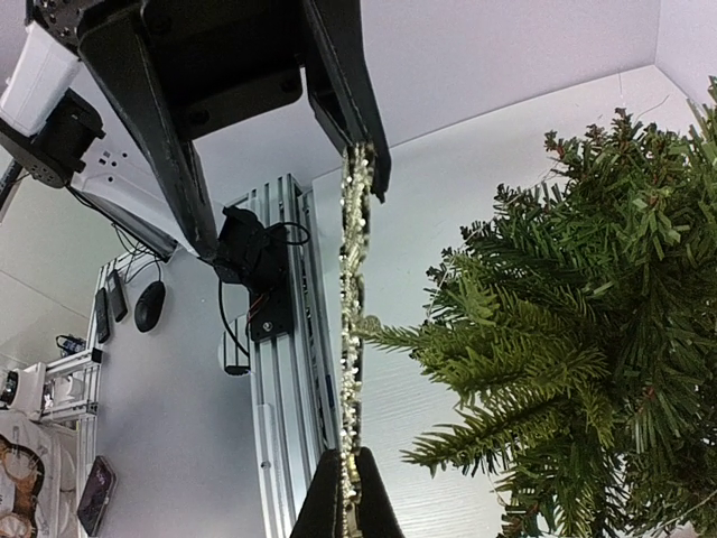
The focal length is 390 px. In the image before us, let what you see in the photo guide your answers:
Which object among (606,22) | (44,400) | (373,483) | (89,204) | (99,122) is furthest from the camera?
(44,400)

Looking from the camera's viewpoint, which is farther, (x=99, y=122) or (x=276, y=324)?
(x=276, y=324)

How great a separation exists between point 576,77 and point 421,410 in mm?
610

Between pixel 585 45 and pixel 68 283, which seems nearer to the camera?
pixel 585 45

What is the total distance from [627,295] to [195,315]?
2.118ft

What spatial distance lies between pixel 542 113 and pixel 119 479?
97.9 centimetres

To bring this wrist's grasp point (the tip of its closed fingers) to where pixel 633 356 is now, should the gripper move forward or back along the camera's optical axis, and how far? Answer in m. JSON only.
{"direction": "forward", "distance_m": 0.022}

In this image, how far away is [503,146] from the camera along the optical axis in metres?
0.552

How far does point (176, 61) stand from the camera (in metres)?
0.113

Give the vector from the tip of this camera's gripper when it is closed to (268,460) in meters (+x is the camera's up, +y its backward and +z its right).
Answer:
(-0.198, -0.364, -0.108)

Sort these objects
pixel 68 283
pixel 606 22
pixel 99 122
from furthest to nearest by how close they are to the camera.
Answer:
pixel 68 283 → pixel 606 22 → pixel 99 122

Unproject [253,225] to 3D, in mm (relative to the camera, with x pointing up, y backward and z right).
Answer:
(59, -503, -130)

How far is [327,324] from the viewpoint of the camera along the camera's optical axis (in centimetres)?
53.5

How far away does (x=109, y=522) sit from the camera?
0.508 meters

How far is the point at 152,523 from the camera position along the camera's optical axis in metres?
0.477

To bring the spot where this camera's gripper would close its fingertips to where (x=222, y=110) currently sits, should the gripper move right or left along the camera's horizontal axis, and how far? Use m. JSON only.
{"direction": "left", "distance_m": 0.051}

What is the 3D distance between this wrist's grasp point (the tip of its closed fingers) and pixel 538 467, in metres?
0.074

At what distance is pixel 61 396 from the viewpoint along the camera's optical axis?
2.328 ft

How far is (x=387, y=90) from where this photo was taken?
1.790ft

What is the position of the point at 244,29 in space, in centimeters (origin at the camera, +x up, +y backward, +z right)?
(8.4, -11.3, -3.7)

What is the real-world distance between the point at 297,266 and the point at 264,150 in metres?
0.207

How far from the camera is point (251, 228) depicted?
49.9 centimetres

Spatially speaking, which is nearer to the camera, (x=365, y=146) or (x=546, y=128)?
(x=365, y=146)

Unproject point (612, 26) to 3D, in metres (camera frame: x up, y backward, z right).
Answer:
(0.408, -0.452, 0.438)

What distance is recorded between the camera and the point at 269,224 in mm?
656

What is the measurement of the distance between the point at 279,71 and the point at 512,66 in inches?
21.34

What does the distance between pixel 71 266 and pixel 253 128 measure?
1224 millimetres
